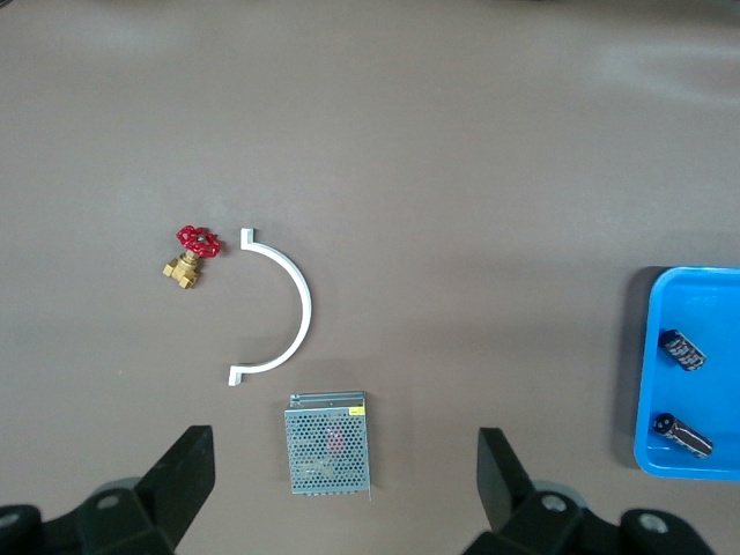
The estimated depth of point x=692, y=138 from the camera is 21.4 in.
In camera coordinates, point x=658, y=296 has a depth of 20.9 in.
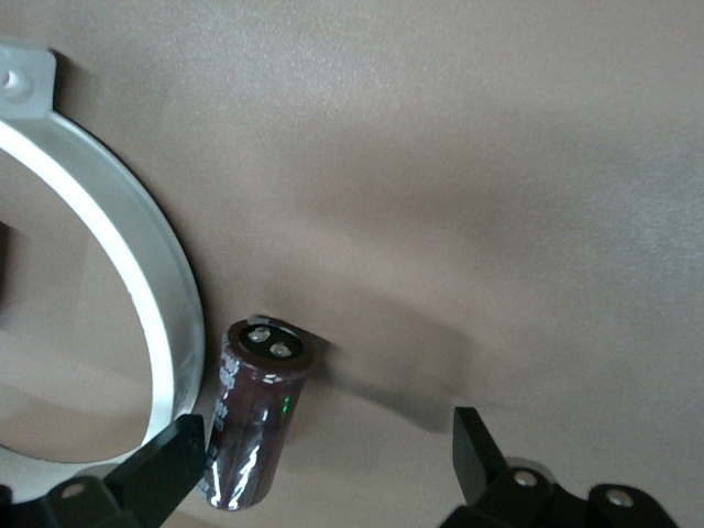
The estimated depth of point x=306, y=160 from the camera is 5.3 in.
In camera coordinates, point x=191, y=25 has a depth of 5.0 in.
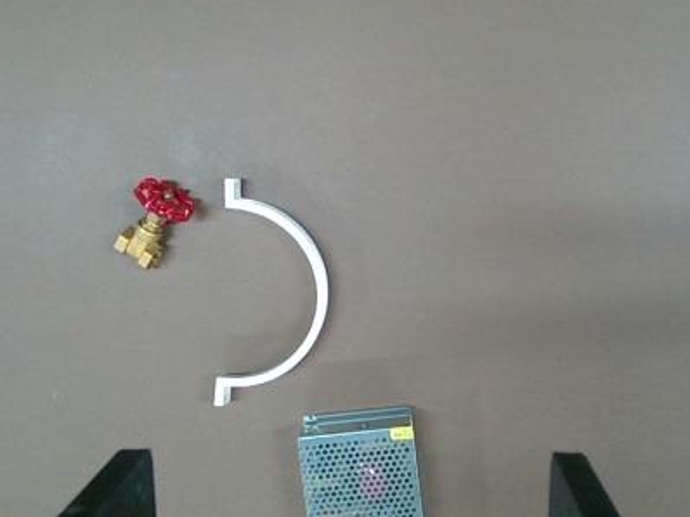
The estimated depth of point x=650, y=257 from the camera is 22.6 in.
In camera coordinates, point x=533, y=396 has a depth of 23.4 in.
